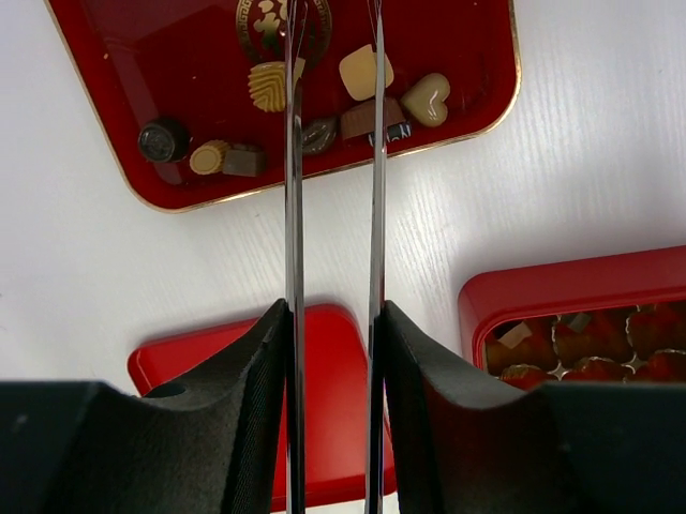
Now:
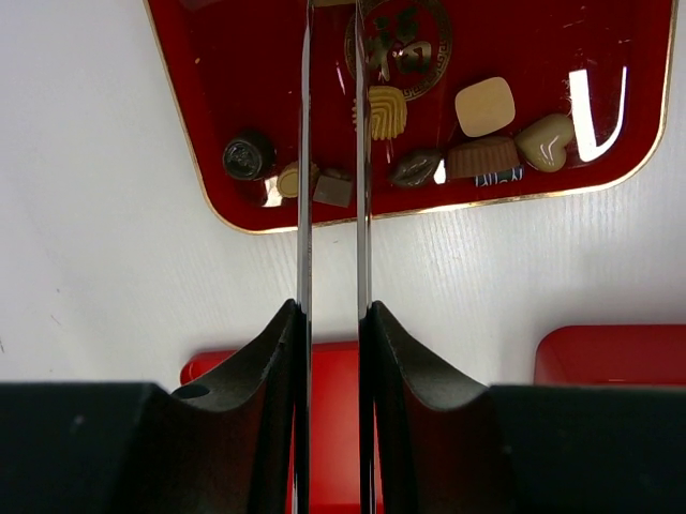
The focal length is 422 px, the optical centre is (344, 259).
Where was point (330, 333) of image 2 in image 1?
[265, 307]
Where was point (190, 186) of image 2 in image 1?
[115, 177]
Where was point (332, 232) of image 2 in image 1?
[252, 206]
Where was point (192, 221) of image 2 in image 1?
[121, 210]
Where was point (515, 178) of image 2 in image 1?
[404, 134]
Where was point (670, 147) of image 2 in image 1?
[537, 93]
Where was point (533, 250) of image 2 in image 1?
[436, 202]
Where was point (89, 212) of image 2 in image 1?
[23, 213]
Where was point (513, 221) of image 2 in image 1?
[414, 177]
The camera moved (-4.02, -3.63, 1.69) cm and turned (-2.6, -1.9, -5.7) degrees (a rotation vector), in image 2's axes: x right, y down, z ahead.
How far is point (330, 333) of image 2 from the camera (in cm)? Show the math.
In image 1: (265, 307)
Lens distortion: small
Without the rotation = (265, 307) rotated by (2.6, 1.9, 5.7) degrees = (276, 280)
Shift in x = 276 - 330 = -54 px
Pixels from centre = 276 - 344 = -68 px
Depth = (focal length · move right - pixels from centre · move ahead) / shift = (422 · (-4.02) - (-68) · 1.69) / (-54) = (-1696.44 - (-114.92)) / (-54) = -1581.52 / (-54) = 29.3 cm
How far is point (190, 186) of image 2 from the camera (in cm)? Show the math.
In image 1: (115, 177)
Lens distortion: small
Without the rotation = (115, 177) rotated by (2.6, 1.9, 5.7) degrees = (140, 137)
Shift in x = 140 - 190 = -50 px
Pixels from centre = 140 - 344 = -204 px
Depth = (focal length · move right - pixels from centre · move ahead) / shift = (422 · (-4.02) - (-204) · 1.69) / (-50) = (-1696.44 - (-344.76)) / (-50) = -1351.68 / (-50) = 27.0 cm
